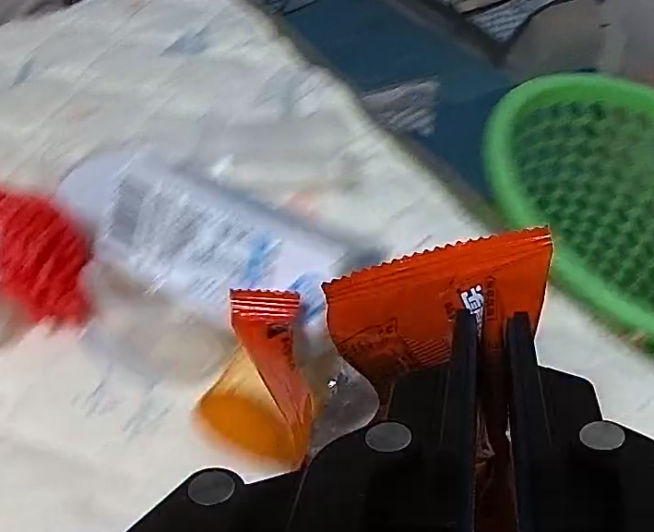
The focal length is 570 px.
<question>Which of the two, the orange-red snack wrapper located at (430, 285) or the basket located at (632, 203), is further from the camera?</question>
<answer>the basket</answer>
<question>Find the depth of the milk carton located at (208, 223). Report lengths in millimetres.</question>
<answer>211 millimetres</answer>
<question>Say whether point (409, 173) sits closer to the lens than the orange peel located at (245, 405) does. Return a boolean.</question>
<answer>false</answer>
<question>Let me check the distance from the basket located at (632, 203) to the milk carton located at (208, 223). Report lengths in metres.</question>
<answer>0.421 metres</answer>
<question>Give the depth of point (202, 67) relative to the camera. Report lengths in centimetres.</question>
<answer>40.9 centimetres</answer>
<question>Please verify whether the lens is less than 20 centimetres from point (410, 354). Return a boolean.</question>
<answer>true</answer>
